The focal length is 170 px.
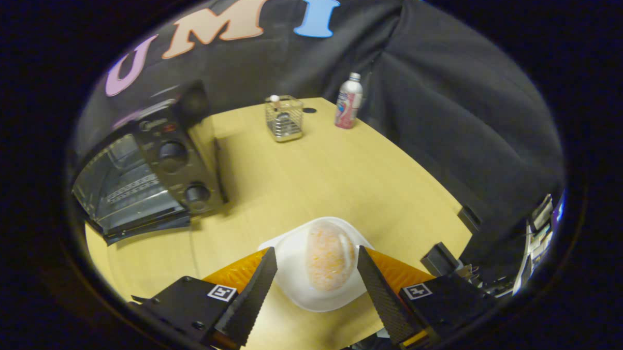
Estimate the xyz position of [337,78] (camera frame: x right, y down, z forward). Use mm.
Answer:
(119, -542, 693)

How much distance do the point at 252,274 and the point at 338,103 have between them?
50.3 centimetres

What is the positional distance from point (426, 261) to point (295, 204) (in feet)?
0.798

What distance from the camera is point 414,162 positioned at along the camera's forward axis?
40.7 cm

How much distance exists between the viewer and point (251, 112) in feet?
1.972

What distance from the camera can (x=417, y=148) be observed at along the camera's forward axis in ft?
2.355

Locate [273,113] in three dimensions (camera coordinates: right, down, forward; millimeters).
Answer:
(-87, -161, 359)

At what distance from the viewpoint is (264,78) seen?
561mm

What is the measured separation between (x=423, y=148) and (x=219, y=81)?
3.103 feet

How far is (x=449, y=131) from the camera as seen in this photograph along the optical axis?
53.3cm

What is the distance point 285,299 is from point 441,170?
0.821 metres

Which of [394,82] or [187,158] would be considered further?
[394,82]

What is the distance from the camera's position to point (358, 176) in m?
0.342

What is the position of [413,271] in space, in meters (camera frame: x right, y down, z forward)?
(0.067, 0.072, 0.079)

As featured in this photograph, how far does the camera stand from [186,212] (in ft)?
0.668

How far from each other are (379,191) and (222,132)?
1.607 feet

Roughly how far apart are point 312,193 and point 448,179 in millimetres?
699

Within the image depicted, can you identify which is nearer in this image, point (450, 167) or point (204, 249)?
point (204, 249)

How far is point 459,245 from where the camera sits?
204 mm

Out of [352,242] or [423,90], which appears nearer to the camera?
[352,242]

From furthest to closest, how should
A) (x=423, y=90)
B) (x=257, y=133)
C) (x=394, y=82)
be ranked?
(x=394, y=82), (x=423, y=90), (x=257, y=133)

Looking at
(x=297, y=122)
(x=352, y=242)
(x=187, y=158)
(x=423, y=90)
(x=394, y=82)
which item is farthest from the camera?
(x=394, y=82)

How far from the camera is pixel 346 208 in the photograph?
276 mm
